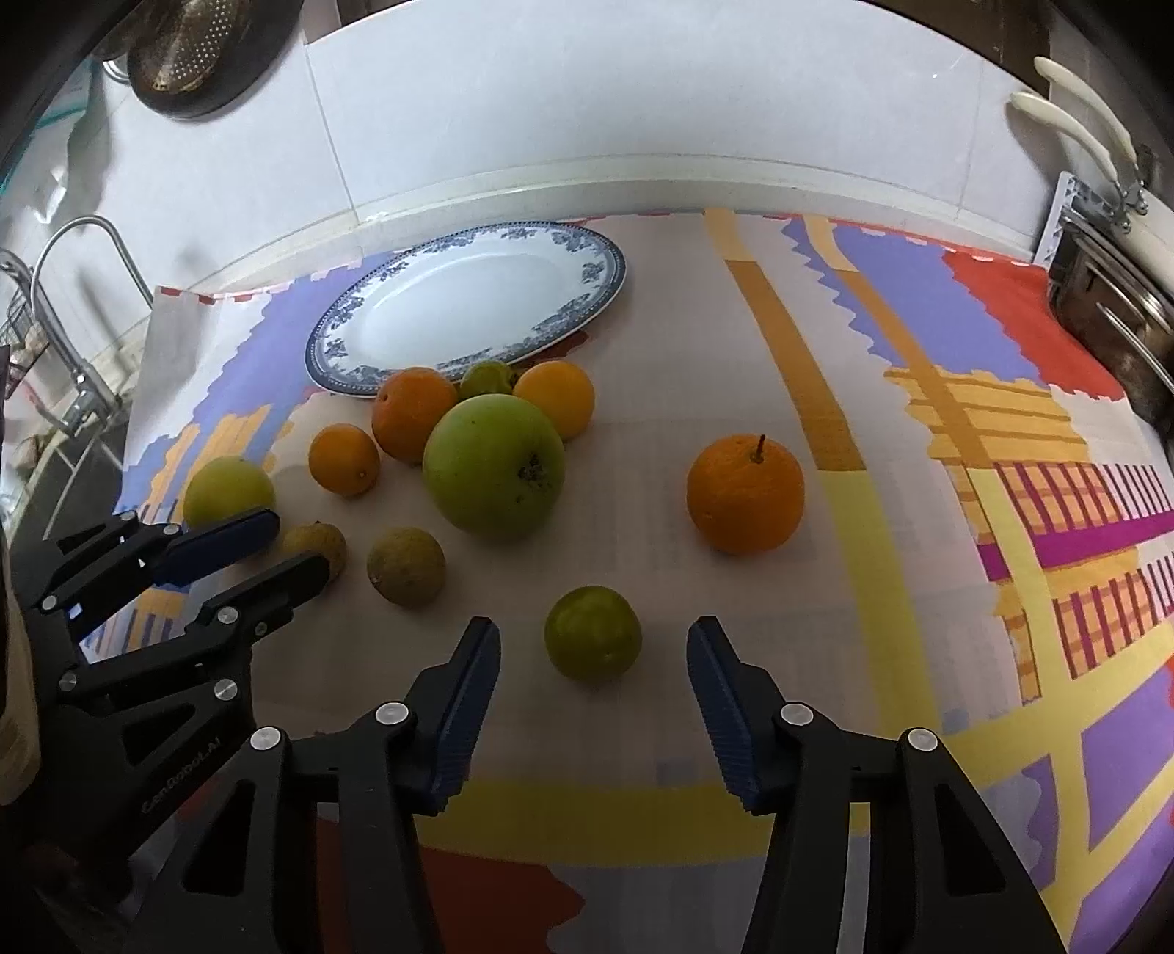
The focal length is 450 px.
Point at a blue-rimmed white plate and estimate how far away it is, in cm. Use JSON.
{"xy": [491, 293], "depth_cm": 27.0}
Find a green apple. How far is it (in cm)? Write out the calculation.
Location: (495, 452)
Edges: (468, 531), (520, 399)
Size in the image = √((520 - 468)² + (531 - 399)²) = 142 px
Actual size ≈ 4.6 cm
Depth = focal length · actual size / size in the image = 450 · 4.6 / 142 = 14.6 cm
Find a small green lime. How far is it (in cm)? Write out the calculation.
Location: (593, 627)
Edges: (546, 649), (638, 619)
Size in the image = √((638 - 546)² + (649 - 619)²) = 97 px
Actual size ≈ 2.7 cm
Depth = focal length · actual size / size in the image = 450 · 2.7 / 97 = 12.5 cm
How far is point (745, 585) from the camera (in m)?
0.15
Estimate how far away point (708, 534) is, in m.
0.15
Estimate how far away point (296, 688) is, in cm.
13.5
